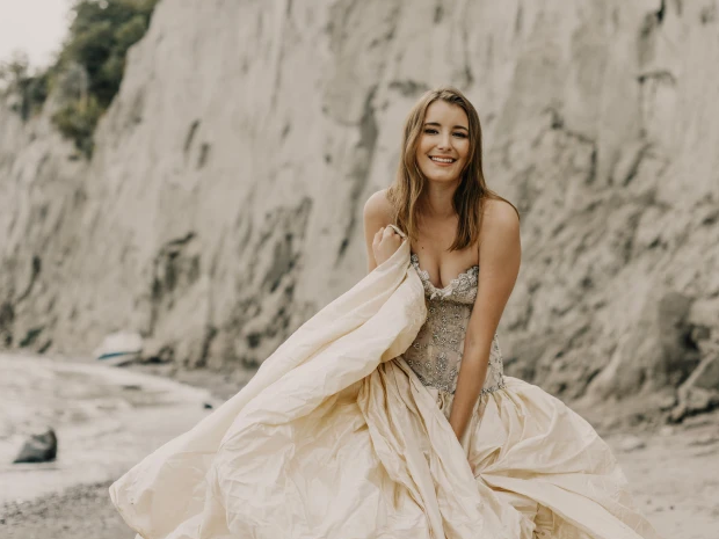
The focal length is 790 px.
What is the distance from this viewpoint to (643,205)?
844 centimetres

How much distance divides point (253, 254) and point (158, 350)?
3.71m

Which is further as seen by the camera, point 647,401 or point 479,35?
point 479,35

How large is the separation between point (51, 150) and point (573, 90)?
76.3ft

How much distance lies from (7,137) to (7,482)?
3157 cm

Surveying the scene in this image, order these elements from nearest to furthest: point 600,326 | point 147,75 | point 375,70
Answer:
1. point 600,326
2. point 375,70
3. point 147,75

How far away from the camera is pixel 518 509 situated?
2418 mm

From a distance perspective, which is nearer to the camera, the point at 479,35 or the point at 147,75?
the point at 479,35

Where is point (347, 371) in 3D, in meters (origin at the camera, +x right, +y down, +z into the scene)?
(-0.04, 0.31, 2.36)

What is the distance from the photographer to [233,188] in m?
17.8

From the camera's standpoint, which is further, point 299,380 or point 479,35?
point 479,35

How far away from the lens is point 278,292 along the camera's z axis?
49.0ft

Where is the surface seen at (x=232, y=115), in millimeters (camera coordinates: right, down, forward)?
(-2958, -3592, 18387)

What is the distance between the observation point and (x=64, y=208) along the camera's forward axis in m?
26.6

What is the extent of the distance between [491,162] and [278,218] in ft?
20.3

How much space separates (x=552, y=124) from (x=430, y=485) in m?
8.32

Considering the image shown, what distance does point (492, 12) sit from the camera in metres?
11.5

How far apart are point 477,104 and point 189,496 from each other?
954cm

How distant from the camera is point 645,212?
8.34 meters

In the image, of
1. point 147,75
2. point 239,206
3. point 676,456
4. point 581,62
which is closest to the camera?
point 676,456

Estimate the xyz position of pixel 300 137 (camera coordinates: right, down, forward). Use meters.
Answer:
(-1.17, -2.64, 15.79)

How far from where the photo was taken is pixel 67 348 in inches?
907

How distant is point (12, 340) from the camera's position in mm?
25678
